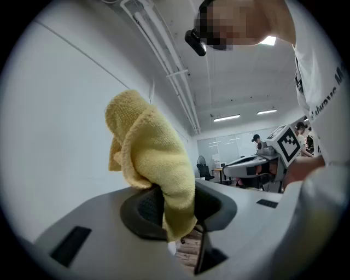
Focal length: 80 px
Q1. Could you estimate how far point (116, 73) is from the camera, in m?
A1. roughly 0.601 m

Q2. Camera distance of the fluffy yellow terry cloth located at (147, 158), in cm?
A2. roughly 6.7 cm

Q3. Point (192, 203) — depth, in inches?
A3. roughly 2.9 in

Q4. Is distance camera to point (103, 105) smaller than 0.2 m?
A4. no

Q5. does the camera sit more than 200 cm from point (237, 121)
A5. yes

